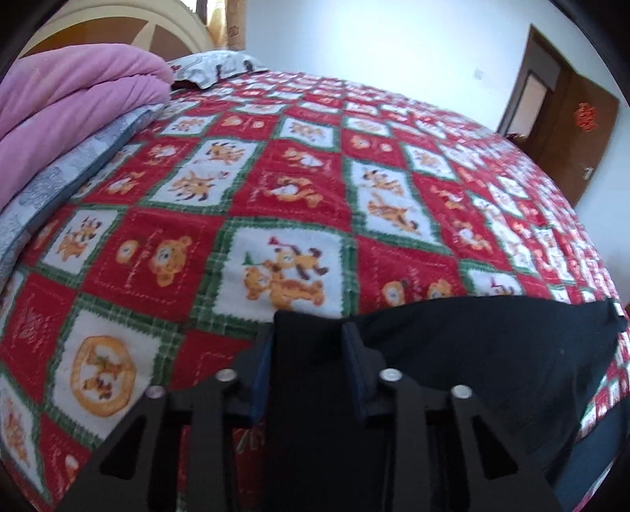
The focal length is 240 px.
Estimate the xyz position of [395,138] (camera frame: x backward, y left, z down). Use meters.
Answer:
(-0.354, -0.151, -0.226)

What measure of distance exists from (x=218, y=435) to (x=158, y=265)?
125mm

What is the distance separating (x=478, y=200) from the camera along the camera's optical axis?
276 mm

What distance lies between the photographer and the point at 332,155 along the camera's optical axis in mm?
268

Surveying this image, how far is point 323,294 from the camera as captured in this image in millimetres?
139

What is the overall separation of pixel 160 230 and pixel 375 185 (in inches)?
8.15

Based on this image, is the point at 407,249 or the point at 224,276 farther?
the point at 407,249

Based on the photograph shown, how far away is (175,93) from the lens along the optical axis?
0.450 meters

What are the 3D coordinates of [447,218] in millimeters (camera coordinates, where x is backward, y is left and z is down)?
(-223, -149, -54)

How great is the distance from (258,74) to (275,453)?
41.47 inches

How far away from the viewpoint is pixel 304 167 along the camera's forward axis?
0.775ft

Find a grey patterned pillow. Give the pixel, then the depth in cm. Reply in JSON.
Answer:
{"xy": [213, 71], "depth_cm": 48.6}

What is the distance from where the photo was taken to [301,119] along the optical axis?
337 mm

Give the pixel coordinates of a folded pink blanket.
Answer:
[59, 118]

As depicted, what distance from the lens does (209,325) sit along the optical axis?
120 mm

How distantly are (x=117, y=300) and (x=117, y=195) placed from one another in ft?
0.444

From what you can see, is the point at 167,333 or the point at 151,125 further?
the point at 151,125

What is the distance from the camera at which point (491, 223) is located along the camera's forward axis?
0.243 meters

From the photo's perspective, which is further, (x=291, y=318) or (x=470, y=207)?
(x=470, y=207)
